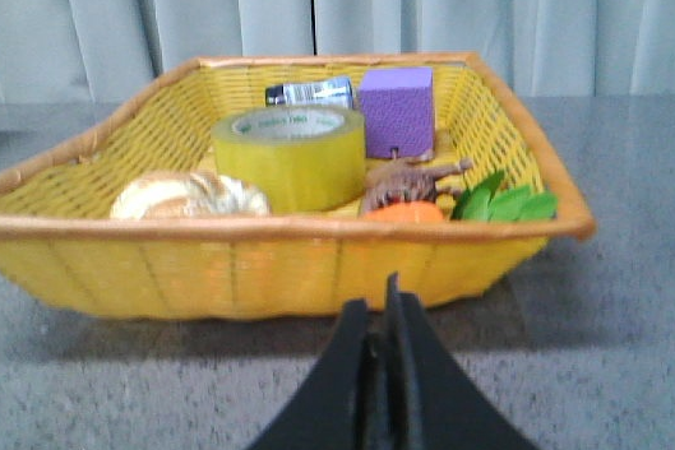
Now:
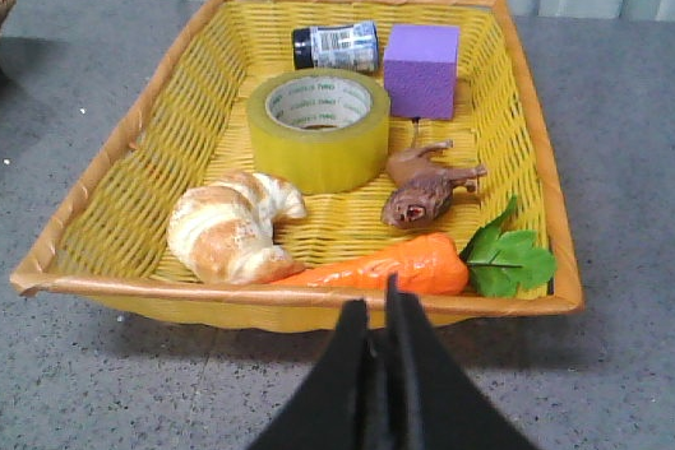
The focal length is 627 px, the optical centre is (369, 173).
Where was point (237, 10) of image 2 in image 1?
[211, 76]
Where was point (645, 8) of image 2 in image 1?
[617, 84]
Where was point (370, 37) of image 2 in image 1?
[344, 89]
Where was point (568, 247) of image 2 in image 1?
[569, 186]
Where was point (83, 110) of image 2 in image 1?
hidden
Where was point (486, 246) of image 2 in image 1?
[477, 211]
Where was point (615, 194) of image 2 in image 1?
[617, 205]
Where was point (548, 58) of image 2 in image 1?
hidden
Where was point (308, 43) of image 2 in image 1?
[281, 98]
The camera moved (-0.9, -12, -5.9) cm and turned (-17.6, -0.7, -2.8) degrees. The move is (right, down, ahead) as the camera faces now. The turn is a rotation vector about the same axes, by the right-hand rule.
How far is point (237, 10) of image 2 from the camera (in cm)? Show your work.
Same point in image 1: (211, 76)
Lens distortion: small
With the camera's turn undone = (211, 76) rotated by (17.6, 0.7, 2.8) degrees = (214, -146)
Parallax in y = -146 - 10 = -156 px
Pixels from centre = -146 - 173 = -319 px
Depth = (focal length * move down - pixels from centre * move ahead) / parallax = (627 * (-12) - (-319) * (-5.9)) / (-156) = (-7524 - 1882.1) / (-156) = -9406.1 / (-156) = 60.3 cm
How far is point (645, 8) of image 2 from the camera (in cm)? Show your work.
Same point in image 1: (617, 84)
Lens distortion: small
With the camera's turn undone = (617, 84) rotated by (17.6, 0.7, 2.8) degrees = (660, -115)
Parallax in y = -115 - 8 = -123 px
Pixels from centre = -115 - 173 = -288 px
Depth = (focal length * move down - pixels from centre * move ahead) / parallax = (627 * (-12) - (-288) * (-5.9)) / (-123) = (-7524 - 1699.2) / (-123) = -9223.2 / (-123) = 75.0 cm
